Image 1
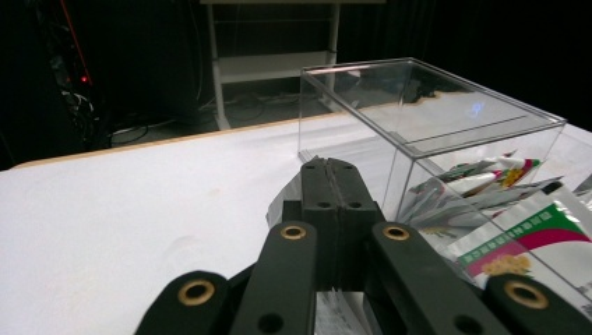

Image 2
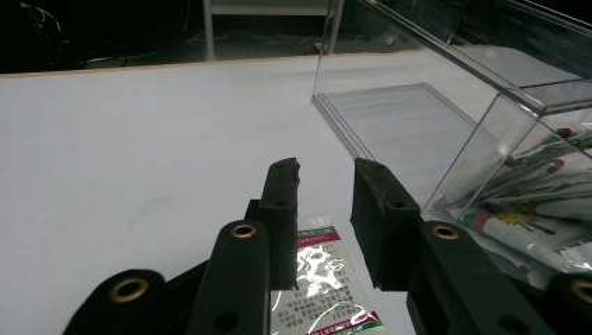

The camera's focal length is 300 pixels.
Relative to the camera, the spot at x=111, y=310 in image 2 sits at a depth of 0.05m.
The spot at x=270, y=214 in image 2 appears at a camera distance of 0.08m.
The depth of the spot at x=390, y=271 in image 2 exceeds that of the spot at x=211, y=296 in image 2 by 0.03m.
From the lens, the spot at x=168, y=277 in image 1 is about 0.29m away.
